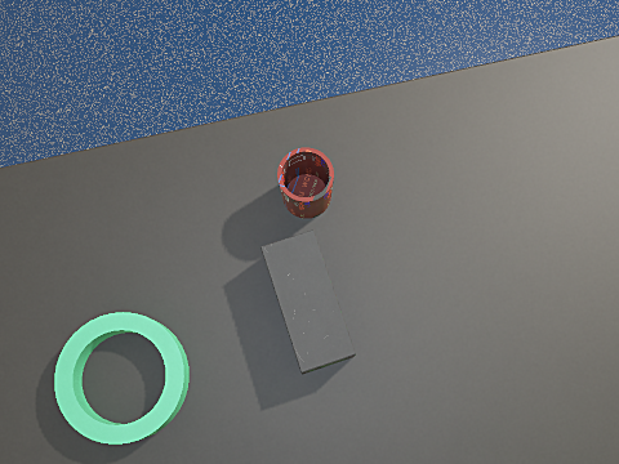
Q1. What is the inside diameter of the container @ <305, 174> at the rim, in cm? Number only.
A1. 4

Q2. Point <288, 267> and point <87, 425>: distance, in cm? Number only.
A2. 21

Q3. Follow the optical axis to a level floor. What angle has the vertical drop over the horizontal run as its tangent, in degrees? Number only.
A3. 77

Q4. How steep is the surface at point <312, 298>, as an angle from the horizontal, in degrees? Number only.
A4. 0

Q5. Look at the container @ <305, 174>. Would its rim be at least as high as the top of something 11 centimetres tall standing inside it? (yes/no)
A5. no

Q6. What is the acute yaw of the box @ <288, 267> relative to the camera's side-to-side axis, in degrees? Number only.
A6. 72

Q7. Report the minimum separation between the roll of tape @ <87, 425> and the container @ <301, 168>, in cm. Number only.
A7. 15

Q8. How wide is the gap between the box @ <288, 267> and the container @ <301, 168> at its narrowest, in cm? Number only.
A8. 2

